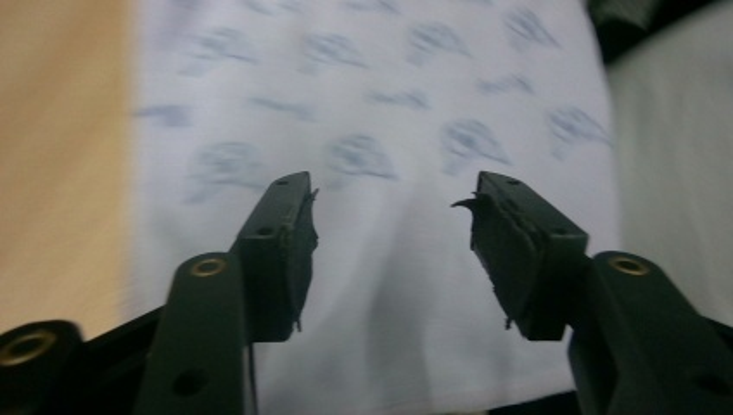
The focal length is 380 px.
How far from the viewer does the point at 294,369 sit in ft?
0.44

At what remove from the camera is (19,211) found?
0.474 feet

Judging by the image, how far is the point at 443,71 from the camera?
0.633 ft

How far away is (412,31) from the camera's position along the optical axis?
19.6 centimetres

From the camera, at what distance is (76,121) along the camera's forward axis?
0.16 meters

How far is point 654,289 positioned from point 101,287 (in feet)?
0.54

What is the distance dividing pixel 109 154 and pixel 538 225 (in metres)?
0.17

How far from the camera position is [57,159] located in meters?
0.16

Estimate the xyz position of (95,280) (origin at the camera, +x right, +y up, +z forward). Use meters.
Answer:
(-0.100, -0.027, 0.137)

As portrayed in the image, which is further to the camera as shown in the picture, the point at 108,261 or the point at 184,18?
the point at 184,18

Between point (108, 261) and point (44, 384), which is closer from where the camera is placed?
point (44, 384)

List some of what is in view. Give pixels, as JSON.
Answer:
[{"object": "fabric", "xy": [389, 137]}]

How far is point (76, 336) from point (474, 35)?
211 mm

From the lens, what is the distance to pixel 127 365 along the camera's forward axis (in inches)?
2.56

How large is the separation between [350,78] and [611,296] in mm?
149

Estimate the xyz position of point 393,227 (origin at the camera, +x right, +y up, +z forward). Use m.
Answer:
(0.011, -0.008, 0.157)

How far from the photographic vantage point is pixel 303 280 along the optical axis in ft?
0.28
